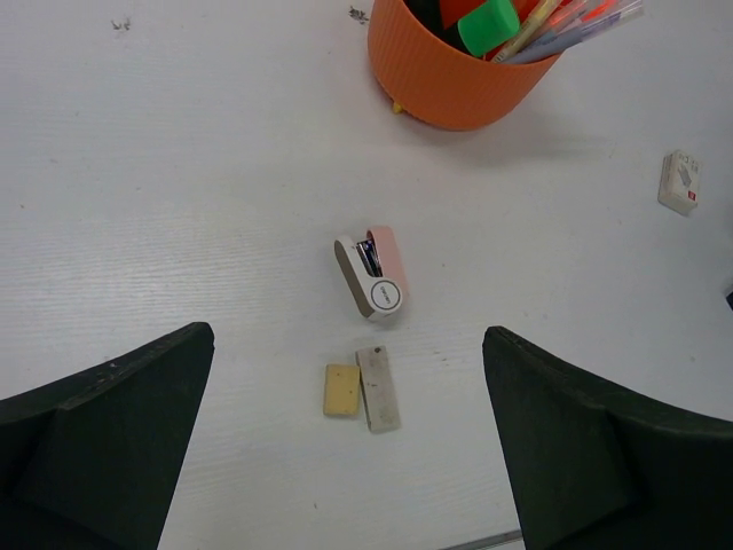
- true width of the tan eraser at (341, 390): 23 millimetres.
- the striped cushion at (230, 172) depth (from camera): Not in view.
